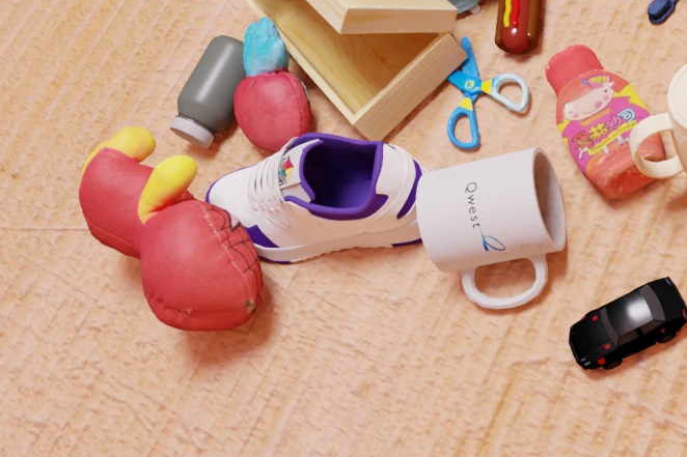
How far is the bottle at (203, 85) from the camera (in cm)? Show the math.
Edges: (226, 35), (197, 147)
Real size parallel to the image plane ≈ 11.8 cm
Size in the image = sqrt((226 - 197)^2 + (147 - 35)^2) = 116 px
Focal length ≈ 950 px
Distance = focal length * real size / size in the image = 950 * 11.8 / 116 = 96.6 cm
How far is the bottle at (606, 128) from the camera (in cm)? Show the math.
Edges: (567, 47), (639, 190)
Real size parallel to the image plane ≈ 13.3 cm
Size in the image = sqrt((639 - 567)^2 + (190 - 47)^2) = 160 px
Distance = focal length * real size / size in the image = 950 * 13.3 / 160 = 79.0 cm
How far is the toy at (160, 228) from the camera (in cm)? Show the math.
Edges: (103, 141), (240, 326)
Real size parallel to the image plane ≈ 20.4 cm
Size in the image = sqrt((240 - 103)^2 + (326 - 141)^2) = 230 px
Distance = focal length * real size / size in the image = 950 * 20.4 / 230 = 84.3 cm
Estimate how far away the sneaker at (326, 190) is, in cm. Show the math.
Edges: (206, 201), (421, 166)
Real size parallel to the image plane ≈ 18.9 cm
Size in the image = sqrt((421 - 206)^2 + (201 - 166)^2) = 218 px
Distance = focal length * real size / size in the image = 950 * 18.9 / 218 = 82.4 cm
